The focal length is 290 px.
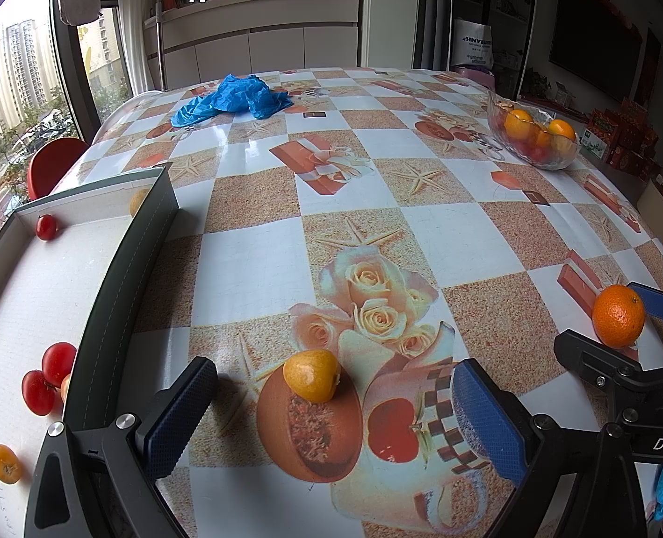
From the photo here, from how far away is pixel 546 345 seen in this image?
0.376ft

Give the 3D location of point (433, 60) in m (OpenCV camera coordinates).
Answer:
(0.549, -1.145, 1.199)

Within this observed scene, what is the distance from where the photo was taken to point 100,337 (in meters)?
0.093

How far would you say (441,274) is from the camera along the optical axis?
0.479 feet

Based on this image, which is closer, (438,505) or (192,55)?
(438,505)

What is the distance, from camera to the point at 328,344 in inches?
4.78

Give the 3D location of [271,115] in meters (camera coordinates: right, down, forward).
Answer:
(-0.071, -0.182, 0.300)

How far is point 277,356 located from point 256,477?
53 mm

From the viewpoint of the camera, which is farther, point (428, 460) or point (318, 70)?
point (318, 70)

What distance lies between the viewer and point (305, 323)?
0.419 feet

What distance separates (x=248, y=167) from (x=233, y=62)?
1455 mm

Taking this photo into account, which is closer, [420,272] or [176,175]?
[420,272]

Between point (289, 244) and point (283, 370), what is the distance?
0.247 ft

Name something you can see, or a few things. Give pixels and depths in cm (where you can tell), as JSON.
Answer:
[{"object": "shallow dark-walled tray", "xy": [112, 286], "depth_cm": 10.6}, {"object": "red chair", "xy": [54, 164]}, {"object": "small yellow-orange fruit", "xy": [311, 375], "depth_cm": 9.6}]

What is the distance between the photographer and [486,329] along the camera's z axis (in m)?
0.124

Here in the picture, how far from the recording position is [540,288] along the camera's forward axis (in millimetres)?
139

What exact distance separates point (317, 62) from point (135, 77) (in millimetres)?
1005

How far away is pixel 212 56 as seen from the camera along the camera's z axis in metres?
1.108
